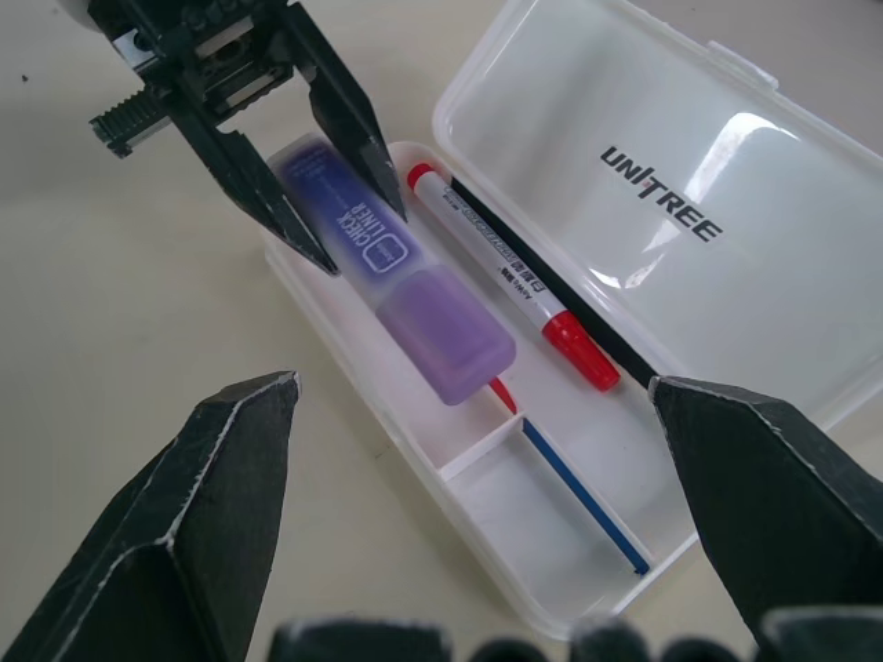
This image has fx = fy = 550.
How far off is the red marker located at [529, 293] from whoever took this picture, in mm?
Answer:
210 millimeters.
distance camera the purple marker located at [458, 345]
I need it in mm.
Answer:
148 millimeters.
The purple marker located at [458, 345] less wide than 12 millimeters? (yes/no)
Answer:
No.
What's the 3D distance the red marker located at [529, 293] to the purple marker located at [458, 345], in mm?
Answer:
71 millimeters.
